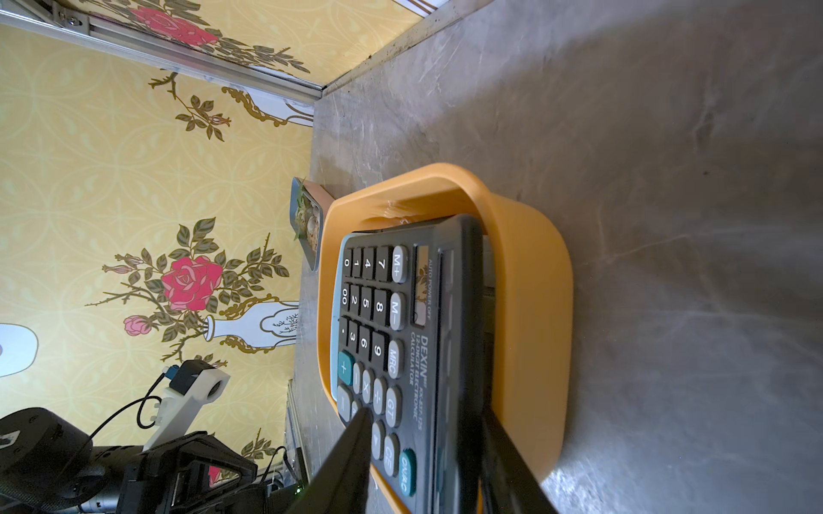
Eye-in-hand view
1. how far is the black calculator located at (401, 334) away from the gripper tips
Estimated at 3.6 centimetres.
